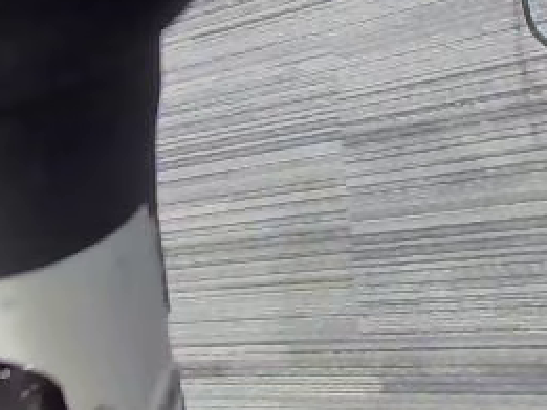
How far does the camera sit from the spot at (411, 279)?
~24.1 inches
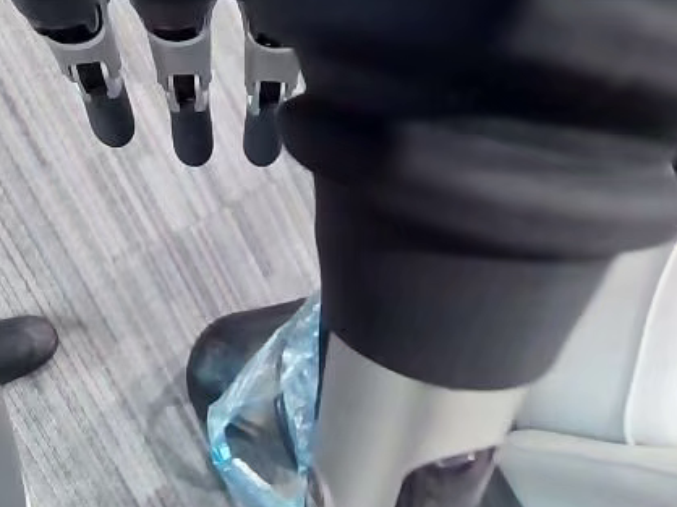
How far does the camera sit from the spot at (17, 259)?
~21.5 inches
